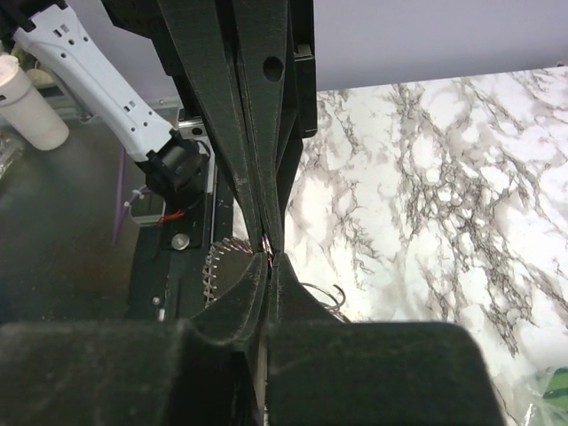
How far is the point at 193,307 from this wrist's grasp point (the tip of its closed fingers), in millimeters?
415

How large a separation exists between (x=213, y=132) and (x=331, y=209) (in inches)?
18.07

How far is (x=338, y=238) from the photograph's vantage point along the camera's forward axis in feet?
1.841

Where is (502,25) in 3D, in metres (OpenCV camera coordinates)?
(0.429, -0.376, 0.683)

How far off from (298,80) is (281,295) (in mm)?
116

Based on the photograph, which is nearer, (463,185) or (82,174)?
(463,185)

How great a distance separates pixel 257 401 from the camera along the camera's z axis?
0.233 ft

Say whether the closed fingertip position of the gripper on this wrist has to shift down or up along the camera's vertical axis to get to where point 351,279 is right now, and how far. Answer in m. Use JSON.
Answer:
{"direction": "down", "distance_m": 0.077}

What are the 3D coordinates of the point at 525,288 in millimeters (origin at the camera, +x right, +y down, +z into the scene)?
(342, 106, 492)

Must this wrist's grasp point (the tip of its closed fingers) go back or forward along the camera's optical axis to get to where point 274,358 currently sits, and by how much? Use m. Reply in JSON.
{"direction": "back", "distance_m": 0.117}

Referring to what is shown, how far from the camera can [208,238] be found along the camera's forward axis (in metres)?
0.582

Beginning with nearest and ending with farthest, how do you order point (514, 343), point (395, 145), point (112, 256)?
point (514, 343)
point (112, 256)
point (395, 145)

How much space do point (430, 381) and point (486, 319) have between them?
0.534 meters

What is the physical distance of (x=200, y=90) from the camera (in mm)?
139

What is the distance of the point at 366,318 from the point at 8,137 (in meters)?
0.772

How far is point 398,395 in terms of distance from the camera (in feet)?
0.097

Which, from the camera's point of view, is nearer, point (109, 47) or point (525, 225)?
point (525, 225)

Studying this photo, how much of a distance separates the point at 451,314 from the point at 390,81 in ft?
1.745

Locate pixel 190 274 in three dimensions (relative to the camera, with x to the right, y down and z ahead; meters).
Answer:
(-0.152, 0.094, 0.551)

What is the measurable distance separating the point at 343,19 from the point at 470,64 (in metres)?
0.312

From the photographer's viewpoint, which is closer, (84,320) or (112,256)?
(84,320)

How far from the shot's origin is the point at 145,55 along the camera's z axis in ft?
2.282

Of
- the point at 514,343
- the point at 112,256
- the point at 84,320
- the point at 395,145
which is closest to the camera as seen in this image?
the point at 514,343

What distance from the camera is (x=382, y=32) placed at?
682 millimetres

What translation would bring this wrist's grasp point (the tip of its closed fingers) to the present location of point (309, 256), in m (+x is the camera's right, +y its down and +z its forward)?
(0.042, 0.046, 0.400)

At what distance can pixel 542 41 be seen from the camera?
719 millimetres

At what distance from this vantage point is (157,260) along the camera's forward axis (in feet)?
1.860
